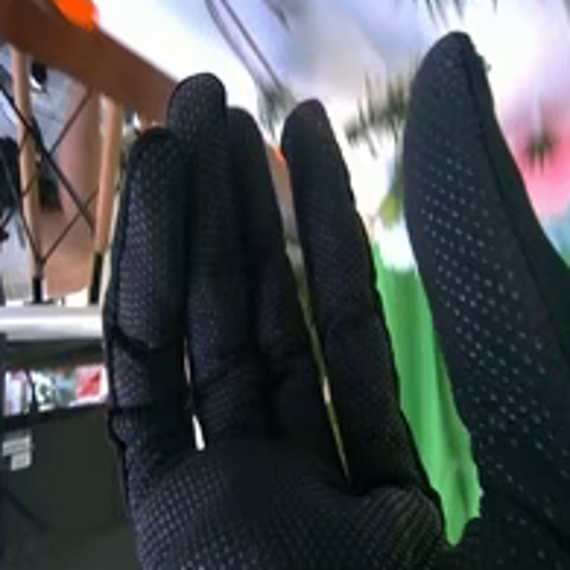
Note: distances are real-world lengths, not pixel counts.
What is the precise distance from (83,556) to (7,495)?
5.57 inches

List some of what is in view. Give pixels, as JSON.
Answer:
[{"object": "pink flower", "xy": [553, 162]}]

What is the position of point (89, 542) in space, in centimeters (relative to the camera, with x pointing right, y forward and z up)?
(-38.1, 65.2, -28.2)

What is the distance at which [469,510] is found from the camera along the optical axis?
3.800ft

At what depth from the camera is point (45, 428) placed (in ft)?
2.131

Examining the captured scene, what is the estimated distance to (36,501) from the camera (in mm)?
620

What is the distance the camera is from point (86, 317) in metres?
0.580

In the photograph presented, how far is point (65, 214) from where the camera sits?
91.7cm

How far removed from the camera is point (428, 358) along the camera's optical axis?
1.270 m

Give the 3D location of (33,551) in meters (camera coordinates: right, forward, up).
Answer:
(-0.450, 0.604, -0.268)

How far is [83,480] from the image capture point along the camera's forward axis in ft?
2.189

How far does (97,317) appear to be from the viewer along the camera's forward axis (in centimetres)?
59.6
